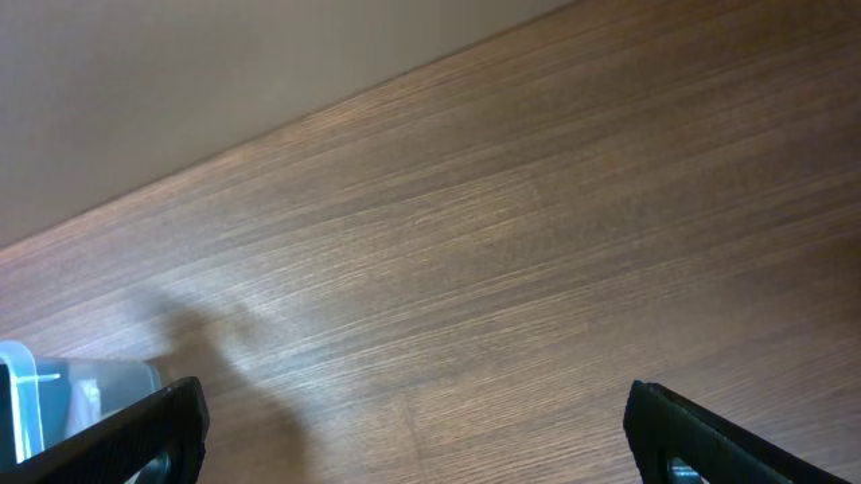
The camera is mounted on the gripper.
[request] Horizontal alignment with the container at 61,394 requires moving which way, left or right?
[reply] It's left for the container at 61,394.
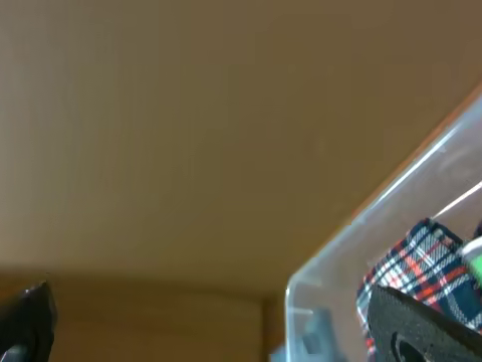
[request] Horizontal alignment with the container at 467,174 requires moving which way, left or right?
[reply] It's right for the container at 467,174.
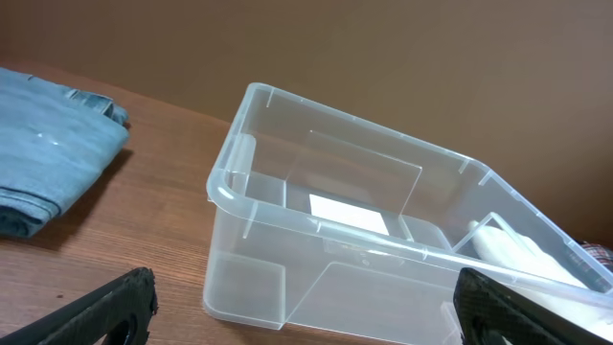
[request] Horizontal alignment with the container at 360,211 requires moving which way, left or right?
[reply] It's right for the container at 360,211.
